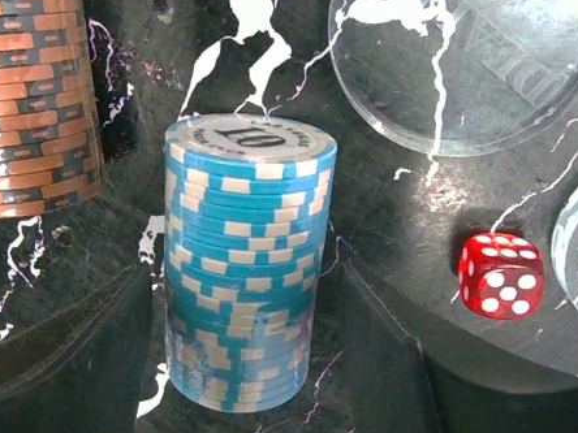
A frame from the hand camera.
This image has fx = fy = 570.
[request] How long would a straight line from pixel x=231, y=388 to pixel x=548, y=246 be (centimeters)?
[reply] Roughly 9.5 centimeters.
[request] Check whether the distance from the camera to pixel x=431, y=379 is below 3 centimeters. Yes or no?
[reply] No.
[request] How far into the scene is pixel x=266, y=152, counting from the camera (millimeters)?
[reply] Roughly 122 millimeters.
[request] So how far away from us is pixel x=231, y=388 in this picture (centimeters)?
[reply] Roughly 13.6 centimeters.
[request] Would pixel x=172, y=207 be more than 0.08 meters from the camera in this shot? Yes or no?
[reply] Yes.
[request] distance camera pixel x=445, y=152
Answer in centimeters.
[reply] Roughly 15.1 centimeters.
